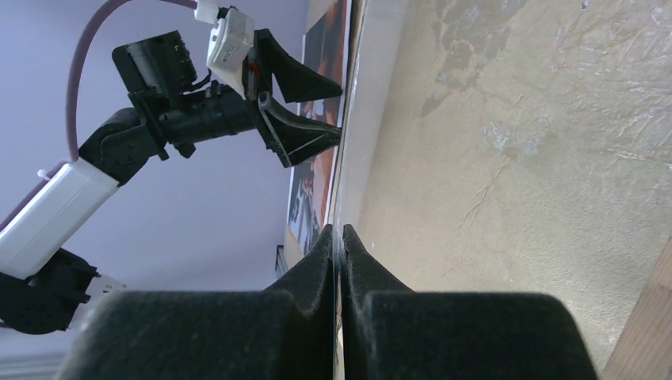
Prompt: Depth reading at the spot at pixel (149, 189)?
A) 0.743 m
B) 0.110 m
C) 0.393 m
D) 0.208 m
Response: A) 0.743 m

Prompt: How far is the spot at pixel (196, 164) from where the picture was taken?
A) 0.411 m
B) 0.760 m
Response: B) 0.760 m

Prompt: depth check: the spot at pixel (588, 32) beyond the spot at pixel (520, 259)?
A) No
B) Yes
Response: A) No

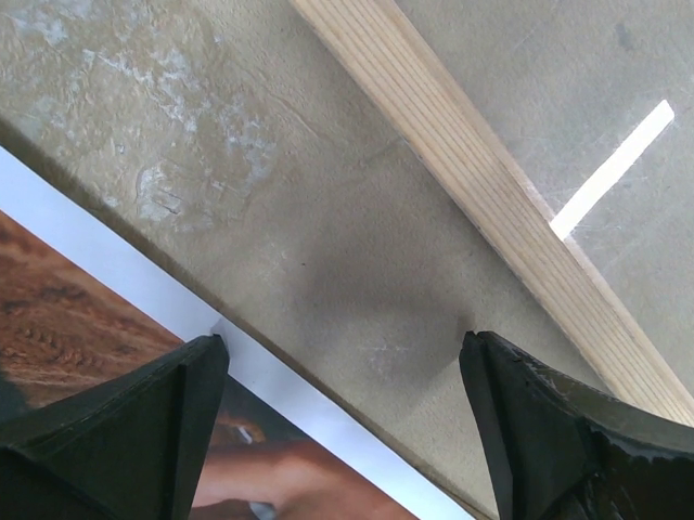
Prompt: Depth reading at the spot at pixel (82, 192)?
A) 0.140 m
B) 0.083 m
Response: A) 0.140 m

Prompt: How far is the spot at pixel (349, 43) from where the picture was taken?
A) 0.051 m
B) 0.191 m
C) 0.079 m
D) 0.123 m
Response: D) 0.123 m

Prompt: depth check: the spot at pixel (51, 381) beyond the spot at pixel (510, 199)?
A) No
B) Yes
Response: B) Yes

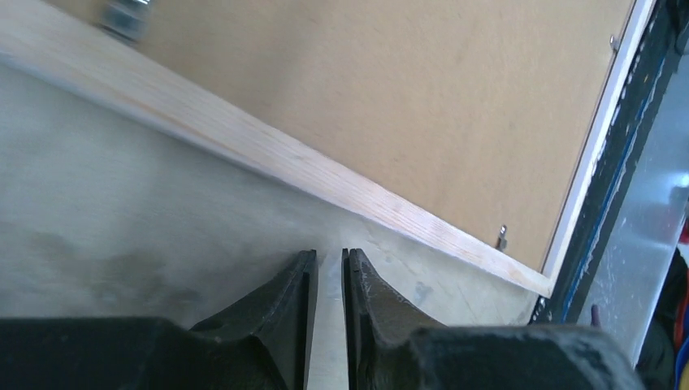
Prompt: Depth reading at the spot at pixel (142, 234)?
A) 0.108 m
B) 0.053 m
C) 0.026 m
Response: A) 0.108 m

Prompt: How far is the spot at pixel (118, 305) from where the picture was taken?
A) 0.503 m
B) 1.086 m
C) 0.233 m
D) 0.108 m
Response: D) 0.108 m

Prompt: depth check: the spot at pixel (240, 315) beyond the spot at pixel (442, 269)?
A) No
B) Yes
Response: A) No

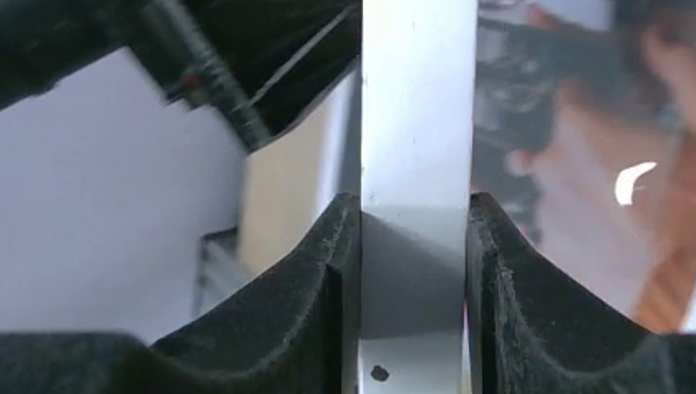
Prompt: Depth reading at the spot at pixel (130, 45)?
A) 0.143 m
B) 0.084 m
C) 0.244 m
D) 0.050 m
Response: C) 0.244 m

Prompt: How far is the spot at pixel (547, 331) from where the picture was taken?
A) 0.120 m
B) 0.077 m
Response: B) 0.077 m

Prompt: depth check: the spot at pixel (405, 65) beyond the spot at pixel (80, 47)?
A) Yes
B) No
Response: B) No

